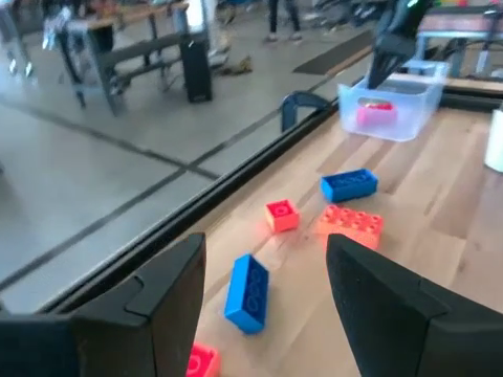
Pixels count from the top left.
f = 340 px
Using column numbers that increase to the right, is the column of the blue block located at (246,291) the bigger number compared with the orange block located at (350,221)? no
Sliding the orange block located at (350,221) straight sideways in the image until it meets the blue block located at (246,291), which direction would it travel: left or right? left
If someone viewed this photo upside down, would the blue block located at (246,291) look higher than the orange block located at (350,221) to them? yes
